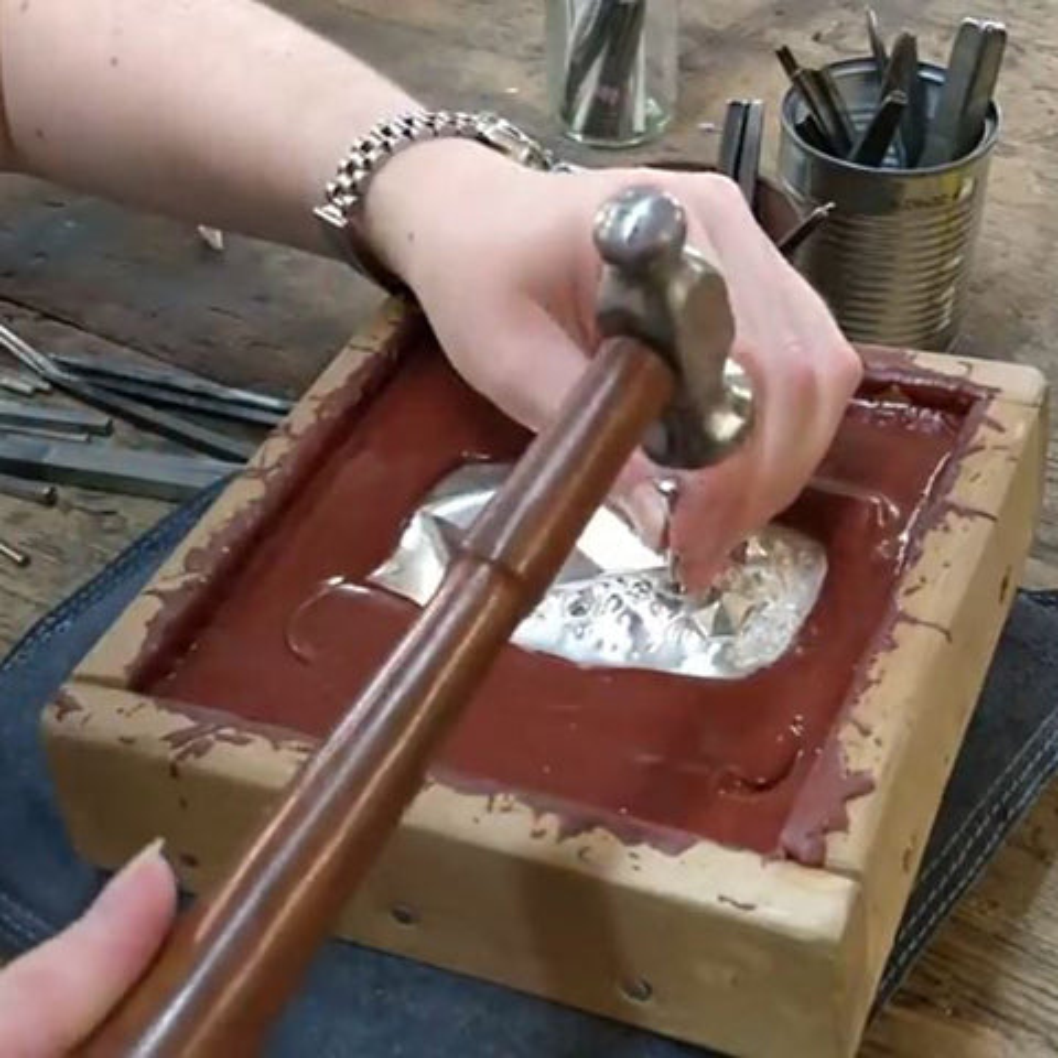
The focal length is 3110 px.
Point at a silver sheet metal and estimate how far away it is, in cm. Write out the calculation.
Position in the image: (629, 591)
Endpoints: (400, 547), (801, 622)
Size in pixels = √((801 − 400)² + (622 − 547)²) = 408 px
Physical size ≈ 11.8 cm
Depth = focal length × physical size ÷ size in pixels = 3110 × 11.8 ÷ 408 = 89.9 cm
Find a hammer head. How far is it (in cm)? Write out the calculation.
Position in the image: (673, 325)
Endpoints: (627, 188), (719, 459)
Size in pixels = √((719 − 627)² + (459 − 188)²) = 286 px
Physical size ≈ 6.9 cm
Depth = focal length × physical size ÷ size in pixels = 3110 × 6.9 ÷ 286 = 75.0 cm
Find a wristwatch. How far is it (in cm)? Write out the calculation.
Position in the image: (393, 144)
Endpoints: (322, 225), (505, 120)
Size in pixels = √((505 − 322)² + (225 − 120)²) = 211 px
Physical size ≈ 6.7 cm
Depth = focal length × physical size ÷ size in pixels = 3110 × 6.7 ÷ 211 = 98.8 cm
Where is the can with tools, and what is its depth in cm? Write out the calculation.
Position in the image: (889, 221)
Endpoints: (847, 60), (924, 349)
Size in pixels = √((924 − 847)² + (349 − 60)²) = 299 px
Physical size ≈ 10.1 cm
Depth = focal length × physical size ÷ size in pixels = 3110 × 10.1 ÷ 299 = 105.1 cm
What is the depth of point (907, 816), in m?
0.844
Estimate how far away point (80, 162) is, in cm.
106.0
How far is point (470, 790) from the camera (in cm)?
83.6
